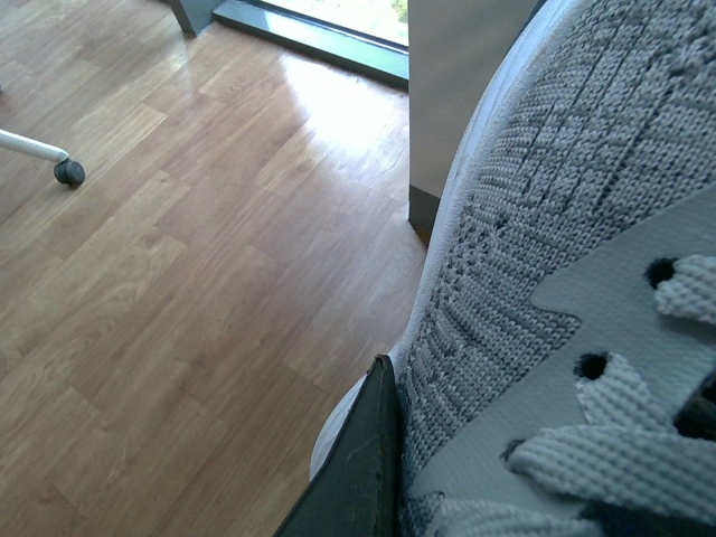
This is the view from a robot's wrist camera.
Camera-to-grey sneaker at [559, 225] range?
67 mm.
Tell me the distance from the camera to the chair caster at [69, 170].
971 mm.
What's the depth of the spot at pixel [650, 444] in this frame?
52 mm.
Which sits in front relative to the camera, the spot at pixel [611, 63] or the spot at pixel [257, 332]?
The spot at pixel [611, 63].
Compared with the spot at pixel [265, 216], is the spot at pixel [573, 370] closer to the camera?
Yep.
